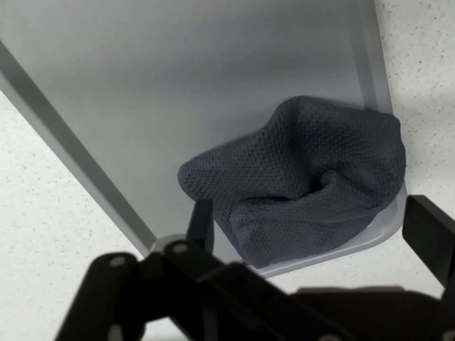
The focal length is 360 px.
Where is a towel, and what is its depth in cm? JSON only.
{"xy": [297, 165], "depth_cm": 34.0}
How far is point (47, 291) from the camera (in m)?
0.471
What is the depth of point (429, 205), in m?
0.147
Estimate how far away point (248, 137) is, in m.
0.335
